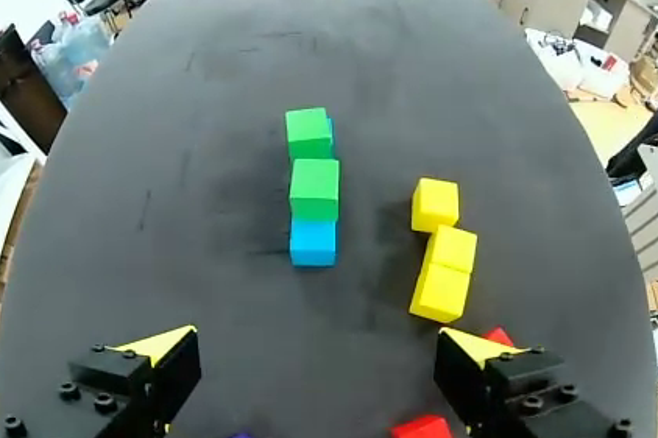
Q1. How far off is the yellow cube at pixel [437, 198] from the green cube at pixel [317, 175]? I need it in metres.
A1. approximately 0.092 metres

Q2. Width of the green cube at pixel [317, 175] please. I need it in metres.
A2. approximately 0.030 metres

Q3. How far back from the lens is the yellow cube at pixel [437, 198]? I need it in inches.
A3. approximately 9.1 inches

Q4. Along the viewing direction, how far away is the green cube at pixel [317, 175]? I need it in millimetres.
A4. approximately 208 millimetres

